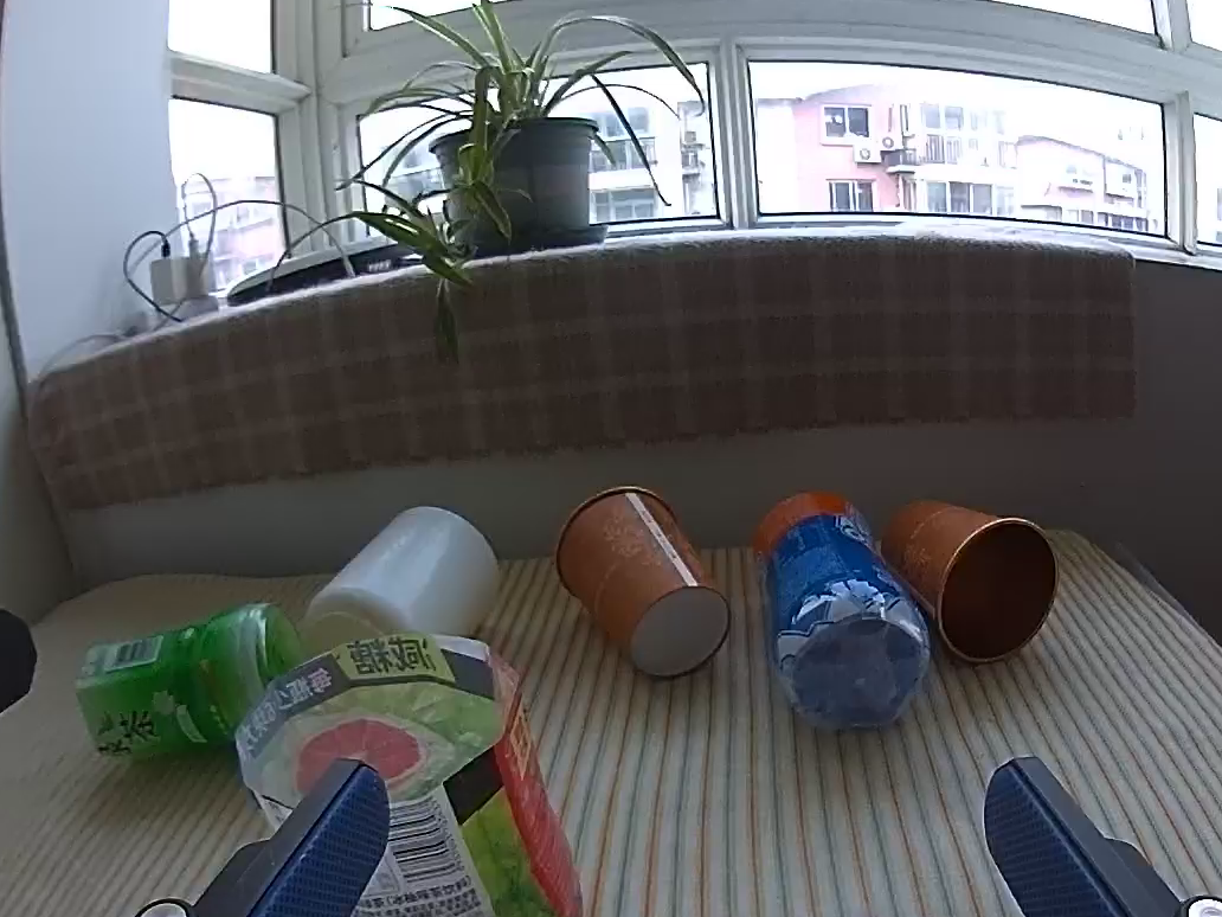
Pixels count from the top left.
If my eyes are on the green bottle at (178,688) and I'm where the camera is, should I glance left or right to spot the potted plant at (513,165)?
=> right
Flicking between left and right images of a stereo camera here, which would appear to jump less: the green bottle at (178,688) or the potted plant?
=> the potted plant
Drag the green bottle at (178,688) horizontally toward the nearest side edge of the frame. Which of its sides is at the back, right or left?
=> right
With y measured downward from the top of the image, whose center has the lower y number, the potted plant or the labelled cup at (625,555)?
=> the potted plant
